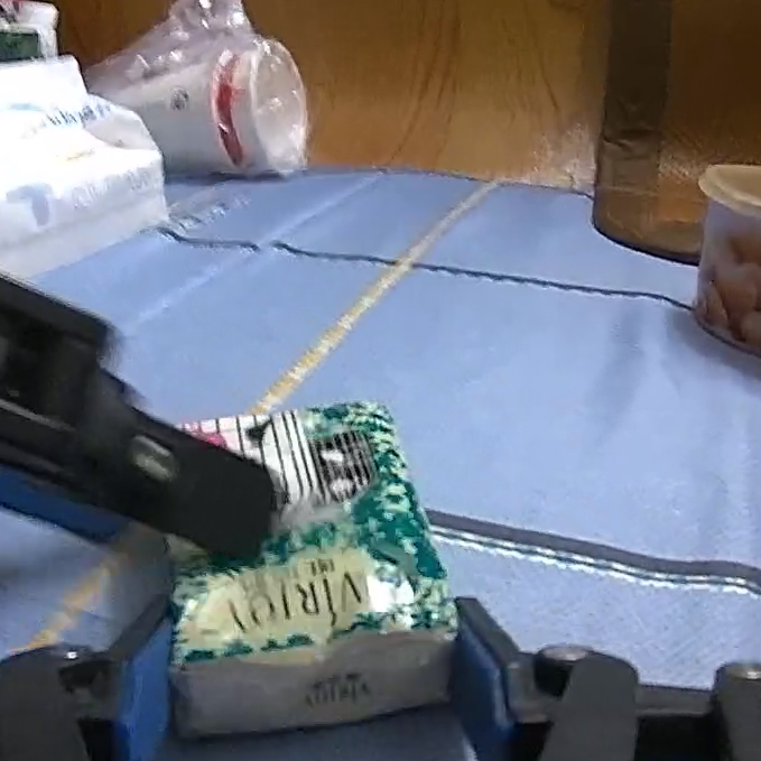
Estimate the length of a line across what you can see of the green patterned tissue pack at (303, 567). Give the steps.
Real size ≈ 4.4 cm
Endpoints: (174, 578), (438, 557)
Size in the image = √((438 − 174)² + (578 − 557)²) = 265 px
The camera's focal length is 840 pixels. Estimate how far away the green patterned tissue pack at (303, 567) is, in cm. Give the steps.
Distance = focal length × real size ÷ size in the image = 840 × 4.4 ÷ 265 = 13.9 cm
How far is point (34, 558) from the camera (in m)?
0.20
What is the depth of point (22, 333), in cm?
9.8
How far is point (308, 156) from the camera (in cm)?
55.9
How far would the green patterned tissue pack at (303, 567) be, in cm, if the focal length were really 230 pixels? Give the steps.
Distance = focal length × real size ÷ size in the image = 230 × 4.4 ÷ 265 = 3.8 cm
